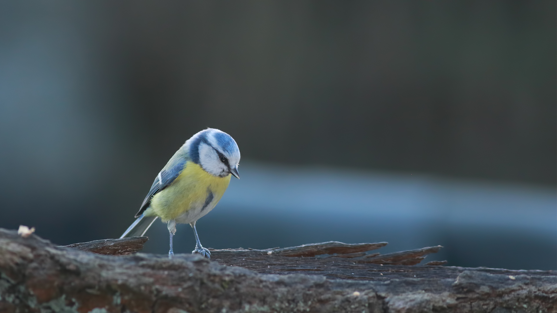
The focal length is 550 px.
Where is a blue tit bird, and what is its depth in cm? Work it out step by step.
Pixel: (190, 185)
Edges: (124, 237), (230, 136)
Size in pixels = √((230 − 124)² + (237 − 136)²) = 146 px
Actual size ≈ 10.5 cm
Depth = focal length × actual size ÷ size in pixels = 550 × 10.5 ÷ 146 = 39.6 cm
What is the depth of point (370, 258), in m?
0.362
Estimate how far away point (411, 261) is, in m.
0.365
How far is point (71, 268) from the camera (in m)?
0.251
